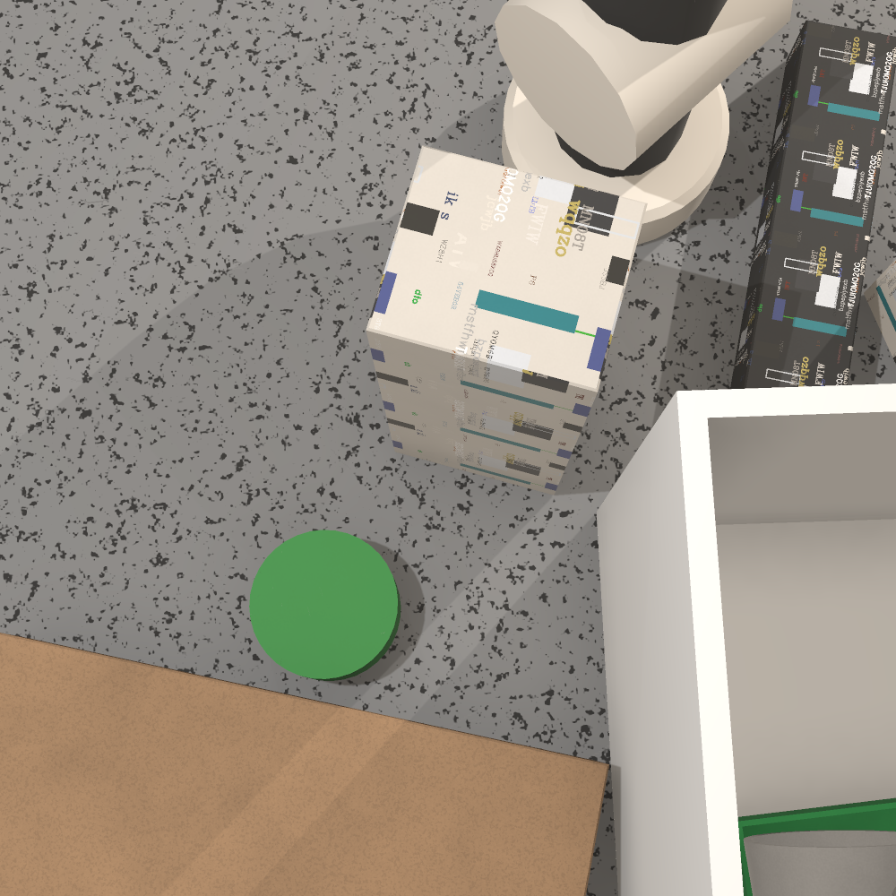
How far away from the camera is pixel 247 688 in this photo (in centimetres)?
52.3

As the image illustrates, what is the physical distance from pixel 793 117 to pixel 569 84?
0.461 feet

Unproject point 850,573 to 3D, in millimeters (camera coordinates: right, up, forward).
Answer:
(179, -56, 576)

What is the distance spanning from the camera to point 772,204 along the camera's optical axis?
22.91 inches

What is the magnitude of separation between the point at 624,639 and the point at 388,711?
4.78 inches

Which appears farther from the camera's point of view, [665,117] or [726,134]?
[726,134]

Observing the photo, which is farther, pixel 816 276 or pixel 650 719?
pixel 816 276

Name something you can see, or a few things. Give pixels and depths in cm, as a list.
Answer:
- box [498,315]: 40.7 cm

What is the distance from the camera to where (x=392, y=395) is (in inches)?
19.07

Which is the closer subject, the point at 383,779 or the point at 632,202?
the point at 632,202

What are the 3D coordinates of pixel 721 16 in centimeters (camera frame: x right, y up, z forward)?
(10.1, 16.0, 47.9)

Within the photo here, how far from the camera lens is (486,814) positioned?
0.512 metres

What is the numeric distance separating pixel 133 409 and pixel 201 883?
21.4 cm

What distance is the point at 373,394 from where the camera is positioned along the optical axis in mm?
598

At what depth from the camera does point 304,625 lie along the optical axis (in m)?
0.547

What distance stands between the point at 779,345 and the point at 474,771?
0.224m

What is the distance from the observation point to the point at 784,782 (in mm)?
558

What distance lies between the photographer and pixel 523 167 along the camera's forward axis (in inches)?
23.03
